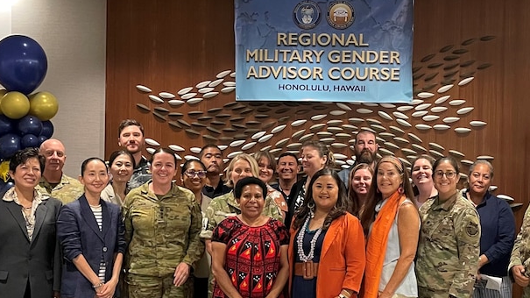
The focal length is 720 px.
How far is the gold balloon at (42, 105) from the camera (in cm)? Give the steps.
Opposite edges: (30, 105), (59, 105)
Real size ≈ 22.5 cm
Apparent size = 59 - 30 = 29 px
Distance = focal length × real size / apparent size = 720 × 22.5 / 29 = 558.6 cm
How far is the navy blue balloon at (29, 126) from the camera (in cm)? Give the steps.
Opposite edges: (17, 125), (42, 125)
Real size ≈ 19.5 cm
Apparent size = 42 - 17 = 25 px
Distance = focal length × real size / apparent size = 720 × 19.5 / 25 = 561.6 cm
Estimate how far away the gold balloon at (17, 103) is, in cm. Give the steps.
Opposite edges: (0, 105), (30, 105)
Real size ≈ 23.3 cm
Apparent size = 30 - 0 = 30 px
Distance = focal length × real size / apparent size = 720 × 23.3 / 30 = 559.2 cm
